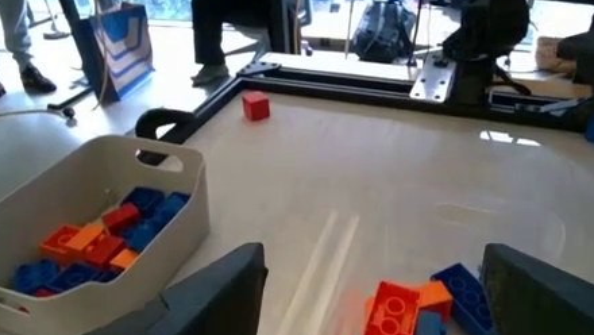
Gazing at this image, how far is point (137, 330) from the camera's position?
65 millimetres

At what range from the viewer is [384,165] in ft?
1.762

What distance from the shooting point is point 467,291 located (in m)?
0.333

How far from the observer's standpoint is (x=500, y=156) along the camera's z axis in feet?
1.777

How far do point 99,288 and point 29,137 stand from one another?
2562 millimetres

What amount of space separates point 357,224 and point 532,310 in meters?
0.374

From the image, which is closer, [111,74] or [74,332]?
[74,332]

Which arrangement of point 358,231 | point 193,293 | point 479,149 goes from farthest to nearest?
point 479,149
point 358,231
point 193,293

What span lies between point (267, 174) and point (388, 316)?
27.6 cm

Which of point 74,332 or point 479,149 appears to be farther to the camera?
point 479,149

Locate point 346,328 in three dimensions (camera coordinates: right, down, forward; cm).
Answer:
(4.0, 13.1, 34.7)

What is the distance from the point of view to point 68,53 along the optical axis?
3.505 meters

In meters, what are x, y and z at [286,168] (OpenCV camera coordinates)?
(-0.012, 0.001, 0.547)

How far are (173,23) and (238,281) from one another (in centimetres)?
390.7

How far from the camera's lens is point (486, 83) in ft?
2.000

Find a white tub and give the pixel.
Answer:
(74, 247)

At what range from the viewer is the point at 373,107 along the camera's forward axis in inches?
26.28

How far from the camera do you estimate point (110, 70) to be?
2.793 metres
